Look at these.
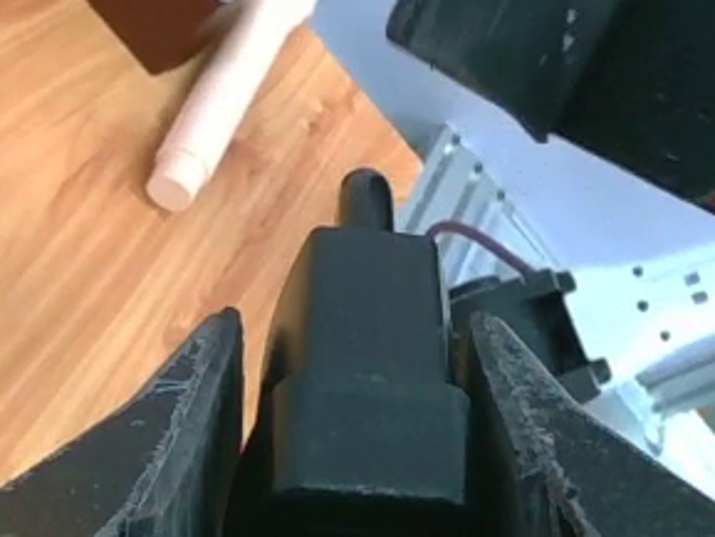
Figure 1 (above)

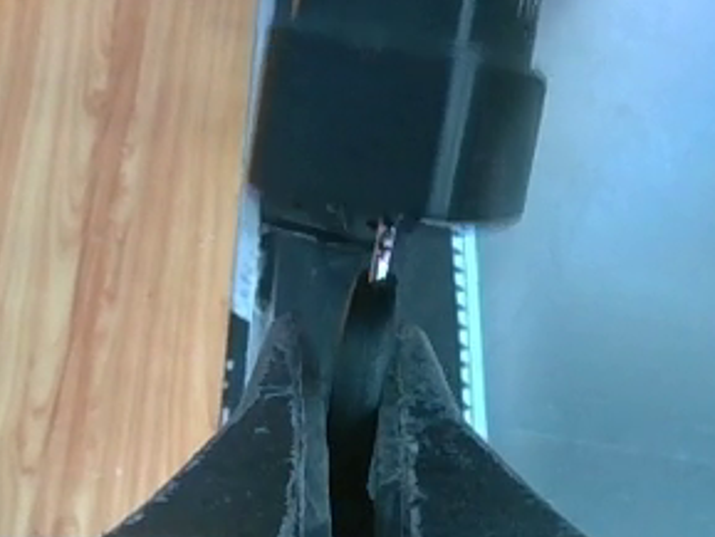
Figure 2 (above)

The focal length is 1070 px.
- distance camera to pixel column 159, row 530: 7.9 centimeters
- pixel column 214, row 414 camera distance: 45.7 centimeters
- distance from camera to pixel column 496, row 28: 9.4 centimeters
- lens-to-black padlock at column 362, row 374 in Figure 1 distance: 11.2 centimeters
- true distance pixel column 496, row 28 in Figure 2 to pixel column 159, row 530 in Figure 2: 5.1 centimeters
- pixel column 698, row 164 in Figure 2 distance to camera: 68.1 centimeters
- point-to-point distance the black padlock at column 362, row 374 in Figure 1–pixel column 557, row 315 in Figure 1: 41.6 centimeters
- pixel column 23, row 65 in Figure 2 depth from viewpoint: 50.2 centimeters
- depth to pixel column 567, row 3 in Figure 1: 20.9 centimeters
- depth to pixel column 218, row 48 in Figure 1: 65.3 centimeters
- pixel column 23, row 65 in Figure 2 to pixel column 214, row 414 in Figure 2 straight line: 19.0 centimeters
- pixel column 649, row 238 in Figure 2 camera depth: 62.6 centimeters
